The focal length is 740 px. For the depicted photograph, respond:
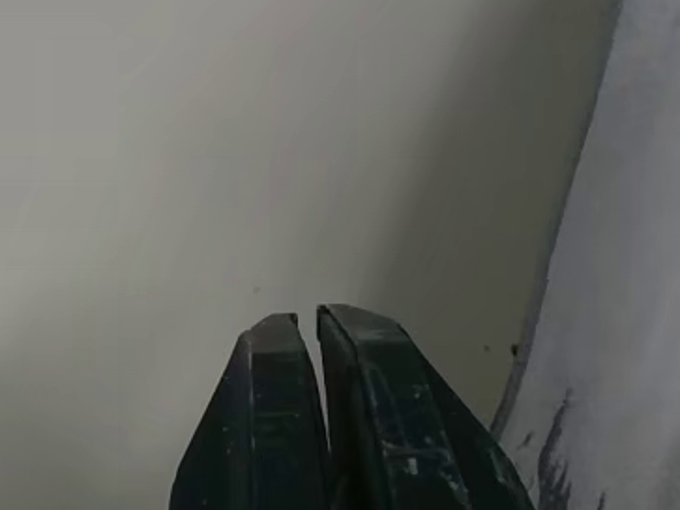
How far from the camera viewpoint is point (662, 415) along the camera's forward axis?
0.399 ft

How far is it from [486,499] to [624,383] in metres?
0.067

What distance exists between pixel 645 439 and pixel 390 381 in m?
0.063

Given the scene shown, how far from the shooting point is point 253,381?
77mm

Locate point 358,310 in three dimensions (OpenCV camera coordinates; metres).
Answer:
(0.002, 0.007, 0.098)

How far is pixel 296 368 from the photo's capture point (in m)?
0.080

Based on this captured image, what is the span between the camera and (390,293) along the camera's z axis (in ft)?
0.491

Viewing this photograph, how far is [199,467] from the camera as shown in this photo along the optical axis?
0.225ft

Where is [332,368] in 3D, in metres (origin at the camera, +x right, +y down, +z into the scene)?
(-0.001, 0.014, 0.090)

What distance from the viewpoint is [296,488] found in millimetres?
65

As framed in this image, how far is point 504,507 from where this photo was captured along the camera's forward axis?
66 mm

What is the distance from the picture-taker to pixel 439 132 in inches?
5.98

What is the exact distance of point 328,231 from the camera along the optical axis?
6.30 inches

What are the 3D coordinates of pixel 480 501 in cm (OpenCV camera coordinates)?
(1.2, 2.1, 6.6)
